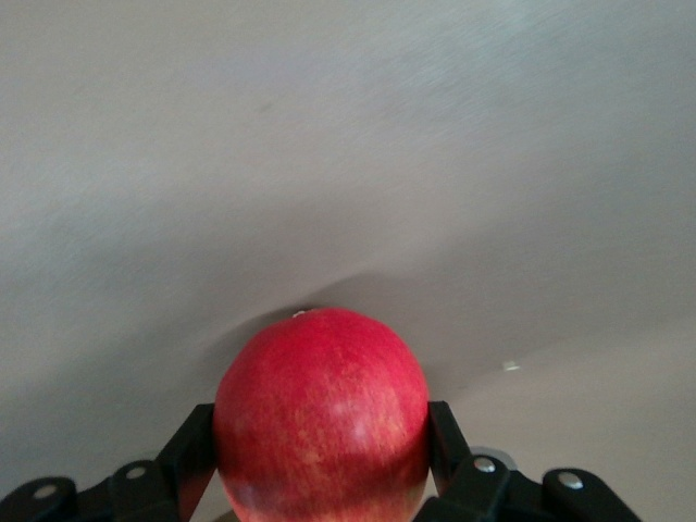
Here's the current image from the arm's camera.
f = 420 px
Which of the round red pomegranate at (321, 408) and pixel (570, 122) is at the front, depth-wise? Comparing how far the round red pomegranate at (321, 408) and pixel (570, 122) are from the camera, the nearer is the round red pomegranate at (321, 408).
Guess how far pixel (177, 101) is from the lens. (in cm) The camera is separated from pixel (177, 101) by 15.6 centimeters.
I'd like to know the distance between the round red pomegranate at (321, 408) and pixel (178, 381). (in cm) A string stretched from the round red pomegranate at (321, 408) to pixel (178, 381) would measure 9.5 centimeters.
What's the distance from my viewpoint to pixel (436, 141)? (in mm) Pixel (436, 141) lies at roughly 167 millimeters from the camera.
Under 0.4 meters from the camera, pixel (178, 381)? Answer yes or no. yes
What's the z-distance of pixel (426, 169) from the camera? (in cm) Along the camera's viewing axis, pixel (426, 169) is 16.9 centimeters out.
